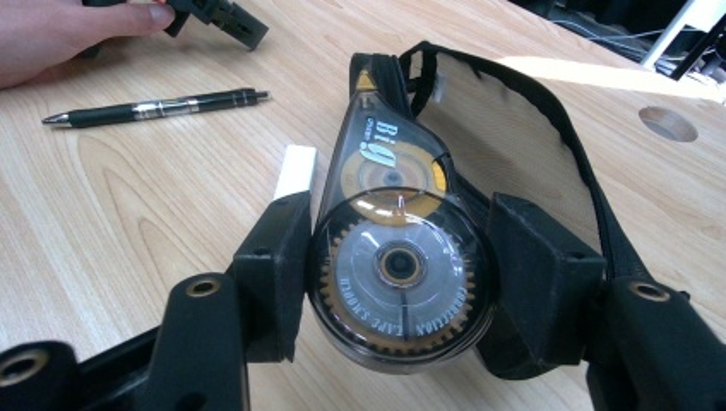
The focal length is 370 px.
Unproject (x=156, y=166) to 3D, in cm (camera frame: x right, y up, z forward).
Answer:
(-13.3, 2.4, 23.9)

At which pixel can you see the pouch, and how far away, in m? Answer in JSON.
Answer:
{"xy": [514, 110], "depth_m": 0.220}

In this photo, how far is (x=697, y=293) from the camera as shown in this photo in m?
0.224

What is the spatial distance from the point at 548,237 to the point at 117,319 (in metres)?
0.194

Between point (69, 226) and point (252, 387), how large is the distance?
14.0 centimetres

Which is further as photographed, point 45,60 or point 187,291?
point 45,60

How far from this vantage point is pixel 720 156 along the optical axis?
31.2cm

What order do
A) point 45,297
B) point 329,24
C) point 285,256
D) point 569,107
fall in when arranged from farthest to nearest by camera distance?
point 329,24
point 569,107
point 45,297
point 285,256

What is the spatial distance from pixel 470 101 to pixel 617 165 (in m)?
0.136

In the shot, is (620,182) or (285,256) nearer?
(285,256)

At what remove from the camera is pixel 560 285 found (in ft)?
0.231

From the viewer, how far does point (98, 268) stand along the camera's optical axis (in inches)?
7.61

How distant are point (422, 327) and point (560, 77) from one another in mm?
366

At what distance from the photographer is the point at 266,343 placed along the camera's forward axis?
2.93 inches

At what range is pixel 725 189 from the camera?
28.7 centimetres

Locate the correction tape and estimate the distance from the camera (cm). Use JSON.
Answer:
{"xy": [398, 257], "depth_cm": 8.8}

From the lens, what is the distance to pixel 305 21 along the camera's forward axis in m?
0.376

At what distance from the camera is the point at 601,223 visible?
0.506 feet

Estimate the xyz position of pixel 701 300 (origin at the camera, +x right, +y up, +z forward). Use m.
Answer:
(0.203, -0.057, 0.222)
